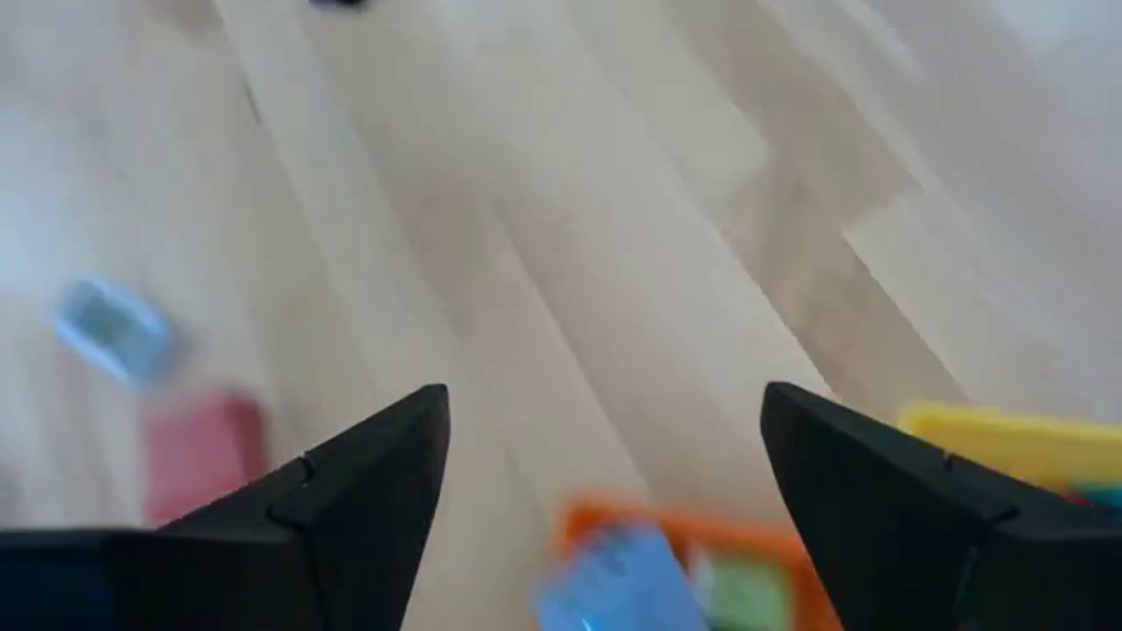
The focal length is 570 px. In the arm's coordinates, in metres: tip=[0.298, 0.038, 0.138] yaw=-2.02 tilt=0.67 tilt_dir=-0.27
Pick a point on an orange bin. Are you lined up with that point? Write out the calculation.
Orange bin: at (593, 514)
Spot straight below the gripper: (629, 454)
Error right in the image ~ -0.012 m
Error up in the image ~ -0.024 m
Image right, in the arm's axes = (cos(yaw), sin(yaw)) = (cos(-2.02), sin(-2.02)) = (-0.434, -0.901)
Image up, in the arm's axes = (-sin(yaw), cos(yaw)) = (0.901, -0.434)
Move = error right * image right + error up * image up = -0.012 * (-0.434, -0.901) + (-0.024) * (0.901, -0.434) = (-0.016, 0.021) m
Goal = tip + move = (0.298, 0.038) + (-0.016, 0.021) = (0.282, 0.059) m
Distance to move = sqrt((-0.016)**2 + 0.021**2) = 0.026 m
Lined up (within 0.02 m)? 0.026 >= 0.02, so no
